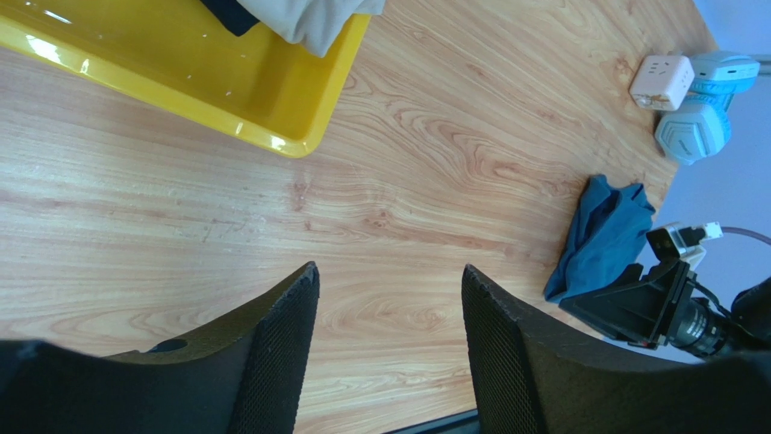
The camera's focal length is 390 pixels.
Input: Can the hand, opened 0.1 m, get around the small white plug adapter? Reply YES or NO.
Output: YES.
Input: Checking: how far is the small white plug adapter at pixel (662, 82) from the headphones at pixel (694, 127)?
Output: 0.113 m.
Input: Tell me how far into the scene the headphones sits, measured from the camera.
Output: 0.593 m.
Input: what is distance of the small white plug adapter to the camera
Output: 0.540 m.
